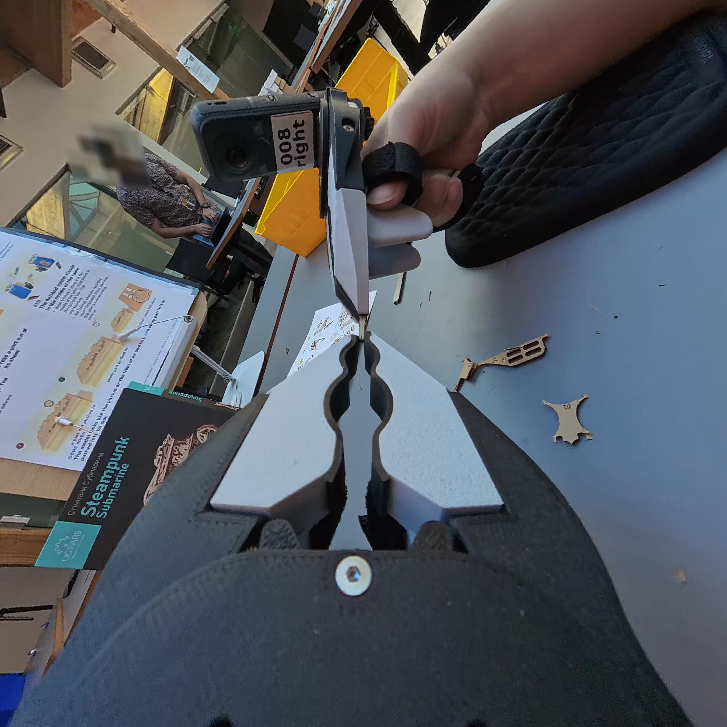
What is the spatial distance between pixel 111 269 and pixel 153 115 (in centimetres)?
601.5

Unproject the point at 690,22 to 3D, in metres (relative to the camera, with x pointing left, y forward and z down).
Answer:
(-0.192, 0.179, -0.200)

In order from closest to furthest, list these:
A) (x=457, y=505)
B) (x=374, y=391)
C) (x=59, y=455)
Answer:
1. (x=457, y=505)
2. (x=374, y=391)
3. (x=59, y=455)

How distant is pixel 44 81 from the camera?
3680 millimetres

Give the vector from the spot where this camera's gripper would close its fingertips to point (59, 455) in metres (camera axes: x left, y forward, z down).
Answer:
(0.372, 0.221, 0.127)

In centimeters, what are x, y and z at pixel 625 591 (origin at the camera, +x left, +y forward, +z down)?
(-10.7, 12.4, 9.3)

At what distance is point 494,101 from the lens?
20.4 cm

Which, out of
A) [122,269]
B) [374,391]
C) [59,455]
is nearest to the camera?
[374,391]

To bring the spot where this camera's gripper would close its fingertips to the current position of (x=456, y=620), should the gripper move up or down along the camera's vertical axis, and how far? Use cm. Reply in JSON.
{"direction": "down", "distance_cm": 5.2}

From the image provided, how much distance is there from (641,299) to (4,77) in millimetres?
6151

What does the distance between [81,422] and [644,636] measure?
21.47 inches

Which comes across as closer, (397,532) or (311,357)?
(397,532)

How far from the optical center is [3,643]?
2.751 m

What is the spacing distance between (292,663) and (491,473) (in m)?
0.051

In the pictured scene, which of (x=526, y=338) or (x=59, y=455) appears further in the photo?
(x=59, y=455)

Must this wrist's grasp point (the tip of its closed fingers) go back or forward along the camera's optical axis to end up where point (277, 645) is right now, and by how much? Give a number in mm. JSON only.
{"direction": "back", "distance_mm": 110}

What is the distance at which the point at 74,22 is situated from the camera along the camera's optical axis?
4.031m

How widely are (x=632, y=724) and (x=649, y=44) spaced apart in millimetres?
326

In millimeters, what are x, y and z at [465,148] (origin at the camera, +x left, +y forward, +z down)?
(-70, 209, -148)

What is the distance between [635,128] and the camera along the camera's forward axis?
7.02 inches

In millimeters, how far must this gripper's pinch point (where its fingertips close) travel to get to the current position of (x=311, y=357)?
266

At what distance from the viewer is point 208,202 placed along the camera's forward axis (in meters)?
2.774

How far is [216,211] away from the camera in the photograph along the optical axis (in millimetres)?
2698

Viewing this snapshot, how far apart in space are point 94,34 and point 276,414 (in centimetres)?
721.6

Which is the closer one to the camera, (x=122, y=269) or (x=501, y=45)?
(x=501, y=45)

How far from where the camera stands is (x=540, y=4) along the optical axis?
0.178 metres

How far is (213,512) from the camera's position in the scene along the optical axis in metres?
0.064
